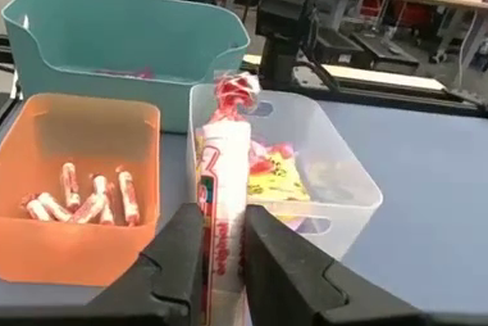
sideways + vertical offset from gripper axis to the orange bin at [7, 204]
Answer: left: 0.157m, then down: 0.104m
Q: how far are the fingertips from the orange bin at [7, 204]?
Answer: 0.274m
